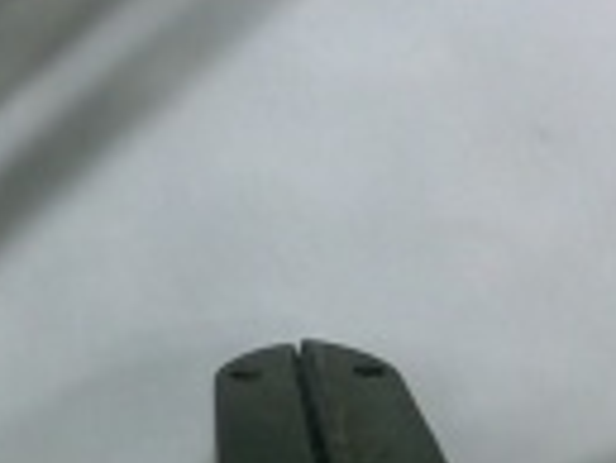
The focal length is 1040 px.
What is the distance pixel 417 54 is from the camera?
4.89 inches

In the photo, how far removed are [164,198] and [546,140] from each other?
44 mm

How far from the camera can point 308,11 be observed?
12.5 centimetres

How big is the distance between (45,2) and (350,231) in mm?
45

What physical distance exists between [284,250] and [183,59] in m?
0.025

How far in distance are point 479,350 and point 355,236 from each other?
0.019 m

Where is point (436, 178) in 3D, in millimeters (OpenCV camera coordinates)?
(14, -6, 120)

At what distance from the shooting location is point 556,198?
120 mm

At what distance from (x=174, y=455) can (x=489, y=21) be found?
62mm

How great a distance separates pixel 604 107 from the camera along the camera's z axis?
0.406 ft

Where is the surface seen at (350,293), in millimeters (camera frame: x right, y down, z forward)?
(5, 7, 116)

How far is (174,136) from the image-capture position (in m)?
0.120

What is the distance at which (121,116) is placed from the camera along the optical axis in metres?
0.120

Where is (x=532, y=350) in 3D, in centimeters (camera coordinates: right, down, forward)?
(2.4, 1.3, 11.5)

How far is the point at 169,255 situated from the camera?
116 millimetres

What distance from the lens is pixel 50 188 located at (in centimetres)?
11.7

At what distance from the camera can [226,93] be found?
0.122m

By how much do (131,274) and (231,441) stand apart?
1.51 inches
